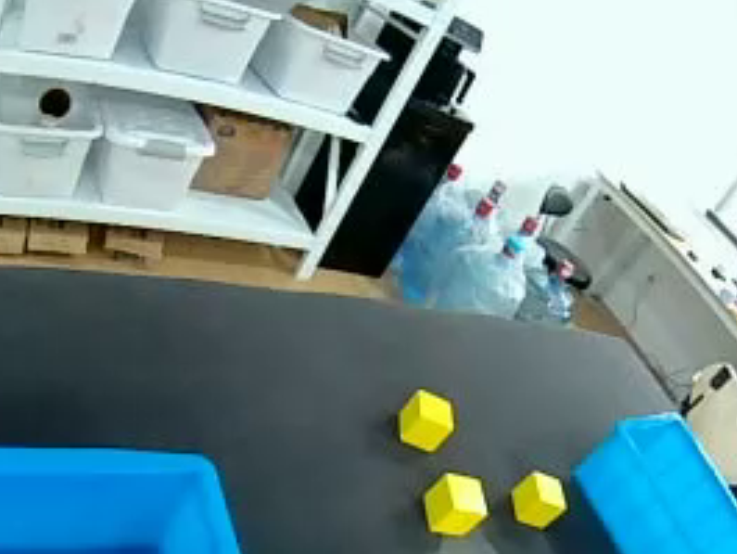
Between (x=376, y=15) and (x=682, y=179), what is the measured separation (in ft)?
7.82

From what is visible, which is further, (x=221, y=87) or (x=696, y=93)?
(x=696, y=93)

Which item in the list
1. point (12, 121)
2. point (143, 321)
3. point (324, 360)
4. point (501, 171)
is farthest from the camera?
point (501, 171)

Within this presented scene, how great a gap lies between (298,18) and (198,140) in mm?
453

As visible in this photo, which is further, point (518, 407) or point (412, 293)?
point (412, 293)

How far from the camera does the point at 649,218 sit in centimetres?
265.2

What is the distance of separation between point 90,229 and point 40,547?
1.53 meters

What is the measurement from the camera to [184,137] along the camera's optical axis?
1486 mm

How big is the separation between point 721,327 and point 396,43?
2365mm

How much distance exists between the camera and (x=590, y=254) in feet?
11.79

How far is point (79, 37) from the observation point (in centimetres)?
117.8

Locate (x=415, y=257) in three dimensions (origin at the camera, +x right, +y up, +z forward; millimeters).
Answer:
(175, 74, 2167)

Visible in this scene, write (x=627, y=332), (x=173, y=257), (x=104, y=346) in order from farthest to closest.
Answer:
1. (x=627, y=332)
2. (x=173, y=257)
3. (x=104, y=346)

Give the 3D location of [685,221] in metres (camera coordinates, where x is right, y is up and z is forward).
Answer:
(1.994, 0.438, 3.310)

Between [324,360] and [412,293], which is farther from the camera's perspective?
[412,293]

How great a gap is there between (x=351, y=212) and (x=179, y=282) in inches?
59.80

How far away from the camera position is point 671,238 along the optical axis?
2.62 m

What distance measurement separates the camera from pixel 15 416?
281mm

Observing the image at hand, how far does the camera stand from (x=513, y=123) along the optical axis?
256.4 cm

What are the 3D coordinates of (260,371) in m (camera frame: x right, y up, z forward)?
(-0.078, -0.068, 0.415)

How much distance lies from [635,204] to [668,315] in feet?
2.73

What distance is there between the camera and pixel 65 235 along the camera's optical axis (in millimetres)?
1457

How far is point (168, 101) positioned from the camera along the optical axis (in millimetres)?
1610
